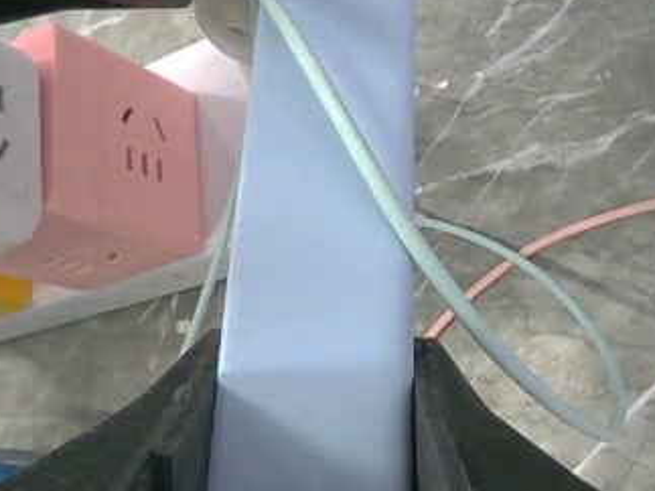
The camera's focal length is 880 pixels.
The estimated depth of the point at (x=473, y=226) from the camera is 28.1 cm.
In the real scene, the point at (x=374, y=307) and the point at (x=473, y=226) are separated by 16.3 cm, point to point.
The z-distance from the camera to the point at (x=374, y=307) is 12.4 cm.
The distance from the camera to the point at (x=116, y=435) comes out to 9.9 cm.
